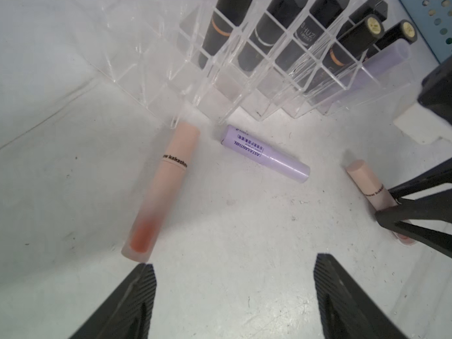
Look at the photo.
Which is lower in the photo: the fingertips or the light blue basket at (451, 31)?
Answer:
The fingertips.
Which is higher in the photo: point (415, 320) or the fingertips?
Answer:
The fingertips.
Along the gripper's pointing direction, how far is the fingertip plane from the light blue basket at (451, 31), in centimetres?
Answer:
25.6 cm.
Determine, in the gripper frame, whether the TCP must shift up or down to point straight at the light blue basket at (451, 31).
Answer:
Up.
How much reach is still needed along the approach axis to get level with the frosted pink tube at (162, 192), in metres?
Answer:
0.057 m.
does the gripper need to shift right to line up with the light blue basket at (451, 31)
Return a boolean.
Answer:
True
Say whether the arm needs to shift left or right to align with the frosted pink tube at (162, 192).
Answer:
Left.
